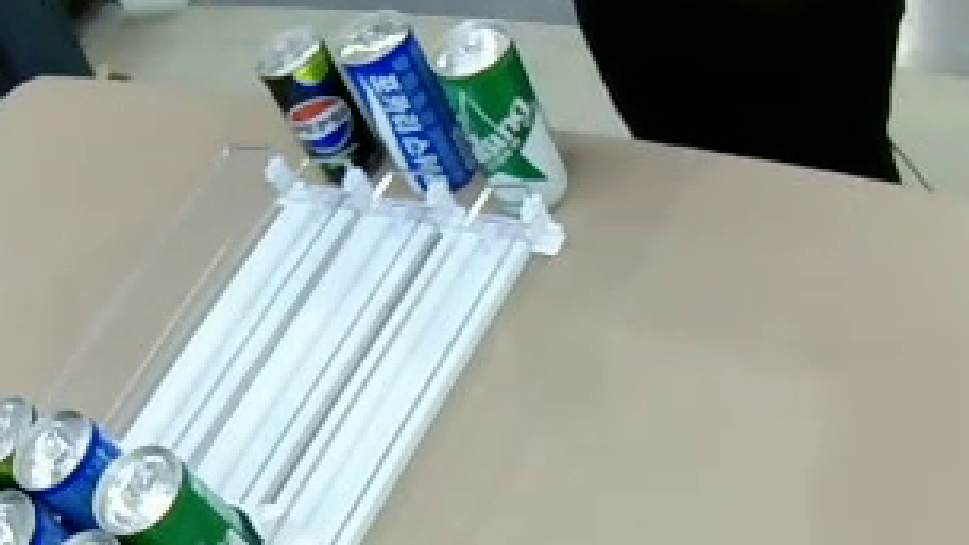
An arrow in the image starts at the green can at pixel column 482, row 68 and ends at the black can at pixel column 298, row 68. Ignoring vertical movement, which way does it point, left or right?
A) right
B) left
B)
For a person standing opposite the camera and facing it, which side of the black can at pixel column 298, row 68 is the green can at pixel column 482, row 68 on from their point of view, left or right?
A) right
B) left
B)
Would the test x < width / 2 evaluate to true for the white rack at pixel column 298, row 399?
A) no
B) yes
B)
